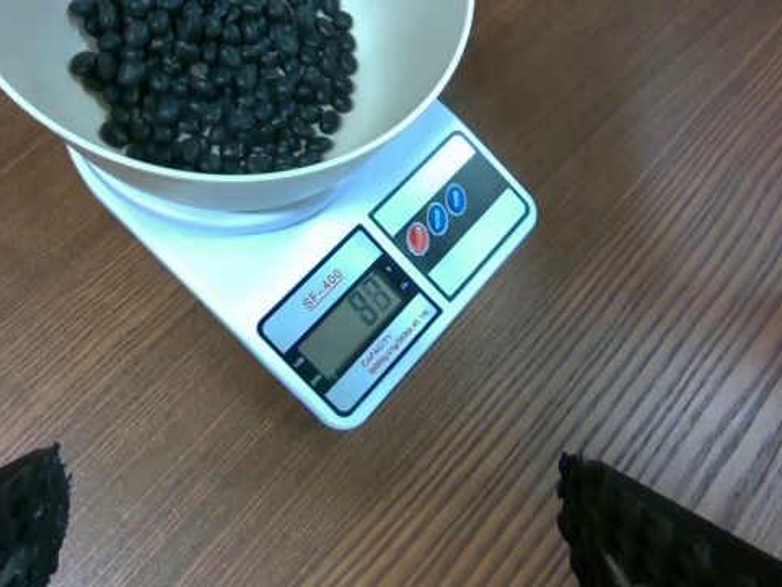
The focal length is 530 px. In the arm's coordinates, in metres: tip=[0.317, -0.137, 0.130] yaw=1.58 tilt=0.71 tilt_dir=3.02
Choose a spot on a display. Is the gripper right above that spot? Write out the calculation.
Display: pixel (362, 315)
Where the gripper would land: (284, 449)
Error right in the image: about 0.033 m
Error up in the image: about 0.059 m
Image right, in the arm's axes = (cos(yaw), sin(yaw)) = (cos(1.58), sin(1.58)) = (-0.009, 1.000)
Image up, in the arm's axes = (-sin(yaw), cos(yaw)) = (-1.000, -0.009)
Move = error right * image right + error up * image up = 0.033 * (-0.009, 1.000) + 0.059 * (-1.000, -0.009) = (-0.059, 0.032) m
Goal = tip + move = (0.317, -0.137) + (-0.059, 0.032) = (0.258, -0.105) m
Length of the move = sqrt((-0.059)^2 + 0.032^2) = 0.067 m
Lined up (within 0.02 m)? 0.067 >= 0.02, so no
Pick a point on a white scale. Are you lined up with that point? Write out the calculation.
White scale: pixel (336, 278)
Where the gripper would land: (284, 449)
Error right in the image: about 0.021 m
Error up in the image: about 0.075 m
Image right, in the arm's axes = (cos(yaw), sin(yaw)) = (cos(1.58), sin(1.58)) = (-0.009, 1.000)
Image up, in the arm's axes = (-sin(yaw), cos(yaw)) = (-1.000, -0.009)
Move = error right * image right + error up * image up = 0.021 * (-0.009, 1.000) + 0.075 * (-1.000, -0.009) = (-0.075, 0.020) m
Goal = tip + move = (0.317, -0.137) + (-0.075, 0.020) = (0.242, -0.117) m
Length of the move = sqrt((-0.075)^2 + 0.020^2) = 0.078 m
Lined up (within 0.02 m)? 0.078 >= 0.02, so no
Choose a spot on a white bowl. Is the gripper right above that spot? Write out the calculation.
White bowl: pixel (21, 33)
Where the gripper would land: (284, 449)
Error right in the image: about -0.101 m
Error up in the image: about 0.144 m
Image right, in the arm's axes = (cos(yaw), sin(yaw)) = (cos(1.58), sin(1.58)) = (-0.009, 1.000)
Image up, in the arm's axes = (-sin(yaw), cos(yaw)) = (-1.000, -0.009)
Move = error right * image right + error up * image up = -0.101 * (-0.009, 1.000) + 0.144 * (-1.000, -0.009) = (-0.143, -0.102) m
Goal = tip + move = (0.317, -0.137) + (-0.143, -0.102) = (0.174, -0.239) m
Length of the move = sqrt((-0.143)^2 + (-0.102)^2) = 0.176 m
Lined up (within 0.02 m)? 0.176 >= 0.02, so no
